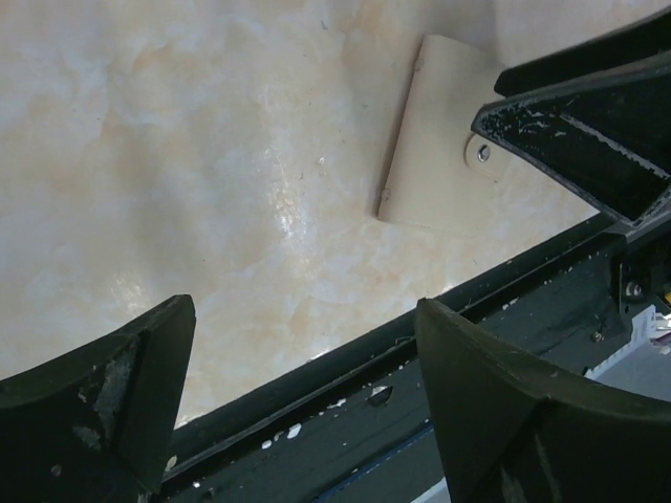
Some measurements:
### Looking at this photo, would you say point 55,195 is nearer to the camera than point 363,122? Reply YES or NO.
YES.

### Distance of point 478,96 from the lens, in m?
0.28 m.

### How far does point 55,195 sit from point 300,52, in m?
0.13 m.

